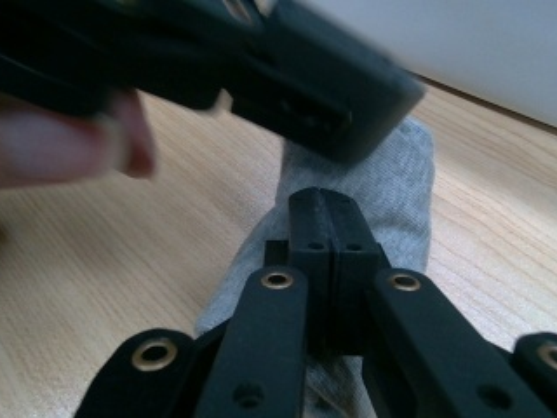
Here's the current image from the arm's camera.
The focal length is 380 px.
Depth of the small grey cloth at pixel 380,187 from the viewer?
The small grey cloth at pixel 380,187 sits about 97 mm away.

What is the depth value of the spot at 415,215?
It's roughly 101 mm from the lens.

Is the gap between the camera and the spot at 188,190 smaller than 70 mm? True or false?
False.

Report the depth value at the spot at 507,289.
Approximately 118 mm.

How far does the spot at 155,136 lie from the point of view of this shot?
Estimated at 171 mm.

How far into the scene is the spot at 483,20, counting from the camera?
Estimated at 144 mm.

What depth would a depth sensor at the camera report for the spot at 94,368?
The spot at 94,368 sits about 113 mm away.

